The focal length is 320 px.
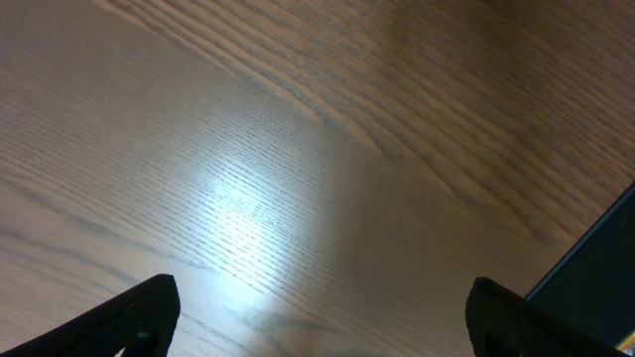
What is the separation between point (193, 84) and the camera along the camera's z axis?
27.0cm

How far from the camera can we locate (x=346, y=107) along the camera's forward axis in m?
0.271

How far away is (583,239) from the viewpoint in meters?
0.295

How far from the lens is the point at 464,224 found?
0.976 ft

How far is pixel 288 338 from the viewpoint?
1.126 feet

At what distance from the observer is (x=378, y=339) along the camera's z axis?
1.114 ft

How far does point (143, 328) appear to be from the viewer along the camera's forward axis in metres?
0.079

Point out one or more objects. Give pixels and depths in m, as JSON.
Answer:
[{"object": "container", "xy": [595, 278], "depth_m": 0.269}]

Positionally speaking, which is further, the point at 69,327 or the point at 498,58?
the point at 498,58

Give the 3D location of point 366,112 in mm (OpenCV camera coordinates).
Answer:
(39, -56, 272)

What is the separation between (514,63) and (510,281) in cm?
20.3

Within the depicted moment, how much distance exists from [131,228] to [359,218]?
0.221 m

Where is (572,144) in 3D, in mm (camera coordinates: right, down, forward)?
(217, -30, 273)

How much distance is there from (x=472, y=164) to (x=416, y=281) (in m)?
0.126

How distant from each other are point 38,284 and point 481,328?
1.399ft

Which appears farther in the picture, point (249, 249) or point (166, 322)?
point (249, 249)

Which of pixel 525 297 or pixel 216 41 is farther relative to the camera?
pixel 525 297

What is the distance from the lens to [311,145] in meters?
0.281
